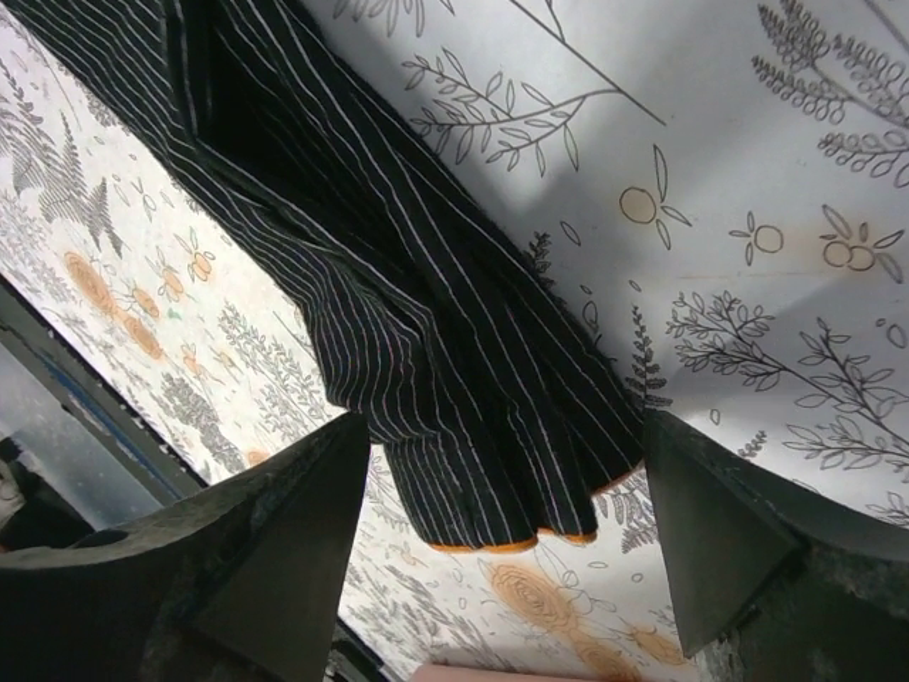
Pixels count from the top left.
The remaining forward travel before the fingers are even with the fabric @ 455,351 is 1.6 cm.
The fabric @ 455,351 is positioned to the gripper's left.
